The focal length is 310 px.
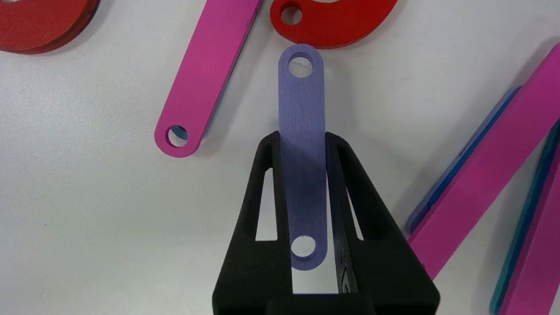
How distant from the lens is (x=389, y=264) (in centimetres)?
7.3

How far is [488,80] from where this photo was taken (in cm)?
14.5

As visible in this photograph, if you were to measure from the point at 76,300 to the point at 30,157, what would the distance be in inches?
2.87

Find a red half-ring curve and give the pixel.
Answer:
[339,16]

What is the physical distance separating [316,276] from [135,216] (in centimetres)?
9.3

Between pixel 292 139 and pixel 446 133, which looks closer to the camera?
pixel 292 139

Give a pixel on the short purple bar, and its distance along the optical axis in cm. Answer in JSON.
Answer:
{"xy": [301, 103], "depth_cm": 12.0}

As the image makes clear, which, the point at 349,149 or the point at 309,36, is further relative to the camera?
the point at 309,36

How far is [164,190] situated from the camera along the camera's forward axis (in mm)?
147

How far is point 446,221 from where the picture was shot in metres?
0.143

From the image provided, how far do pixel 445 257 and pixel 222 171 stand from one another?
0.112 m

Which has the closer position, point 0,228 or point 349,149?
point 349,149

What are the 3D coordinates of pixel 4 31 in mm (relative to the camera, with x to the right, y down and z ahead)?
(-115, -53, 128)

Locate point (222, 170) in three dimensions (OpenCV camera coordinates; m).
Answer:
(-0.027, 0.006, 0.147)

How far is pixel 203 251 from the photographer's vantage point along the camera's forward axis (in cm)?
15.1

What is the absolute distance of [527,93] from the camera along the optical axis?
137mm

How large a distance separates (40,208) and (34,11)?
8.8 cm

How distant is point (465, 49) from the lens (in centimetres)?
14.3

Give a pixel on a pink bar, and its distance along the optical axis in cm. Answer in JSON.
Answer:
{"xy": [212, 64], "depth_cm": 13.0}

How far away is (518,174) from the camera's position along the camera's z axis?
0.501 feet
